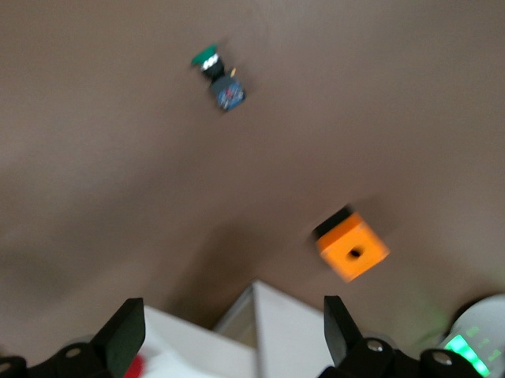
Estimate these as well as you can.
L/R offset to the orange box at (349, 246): 15.8 cm to the right
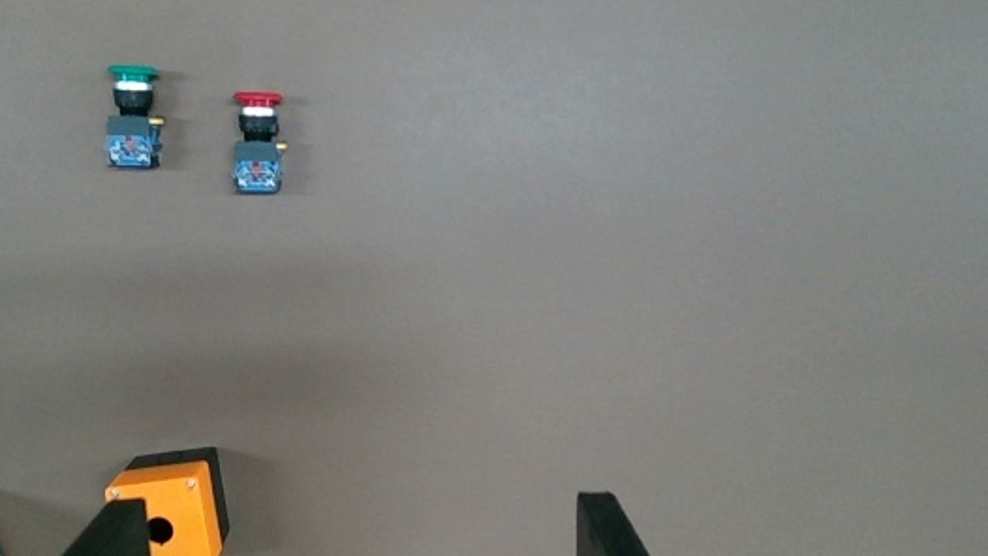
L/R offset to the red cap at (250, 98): 10.9 cm to the left
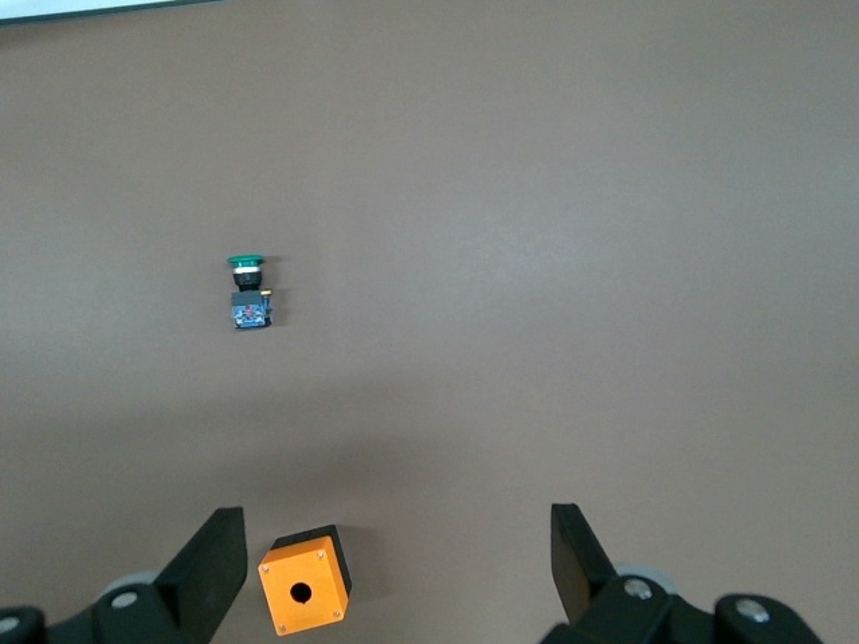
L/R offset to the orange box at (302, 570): 12.1 cm to the left
